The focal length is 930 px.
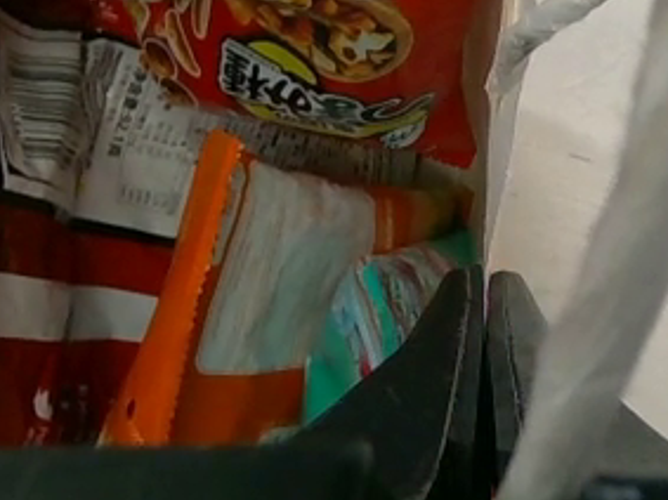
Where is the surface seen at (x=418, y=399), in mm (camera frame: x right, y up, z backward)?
(9, -15, -93)

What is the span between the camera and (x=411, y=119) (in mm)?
214

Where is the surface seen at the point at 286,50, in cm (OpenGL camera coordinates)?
(-1.0, 4.3, -20.4)

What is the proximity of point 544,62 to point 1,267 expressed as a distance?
0.245m

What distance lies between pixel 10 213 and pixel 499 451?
0.169 metres

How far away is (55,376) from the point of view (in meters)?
0.234

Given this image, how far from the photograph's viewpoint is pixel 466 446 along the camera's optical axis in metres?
0.084

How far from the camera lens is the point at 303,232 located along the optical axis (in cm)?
22.5

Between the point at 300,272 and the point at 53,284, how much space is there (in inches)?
2.31

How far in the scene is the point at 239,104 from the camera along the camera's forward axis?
0.738 feet

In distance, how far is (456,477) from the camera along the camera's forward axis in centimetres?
7.7

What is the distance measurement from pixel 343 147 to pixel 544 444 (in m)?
0.159

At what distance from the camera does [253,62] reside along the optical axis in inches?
8.32

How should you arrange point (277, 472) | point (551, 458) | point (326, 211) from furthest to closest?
1. point (326, 211)
2. point (551, 458)
3. point (277, 472)

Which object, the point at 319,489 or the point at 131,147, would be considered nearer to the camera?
the point at 319,489

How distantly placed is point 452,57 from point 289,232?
0.059 m

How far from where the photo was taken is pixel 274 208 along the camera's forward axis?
0.736 feet

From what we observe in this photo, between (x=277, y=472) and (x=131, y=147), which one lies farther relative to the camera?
(x=131, y=147)

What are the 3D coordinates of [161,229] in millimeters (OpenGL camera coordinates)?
(-42, 5, -241)

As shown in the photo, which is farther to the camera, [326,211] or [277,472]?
[326,211]

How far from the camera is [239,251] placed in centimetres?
22.4

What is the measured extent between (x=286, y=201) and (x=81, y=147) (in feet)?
0.169

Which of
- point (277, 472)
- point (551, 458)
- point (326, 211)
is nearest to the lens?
point (277, 472)
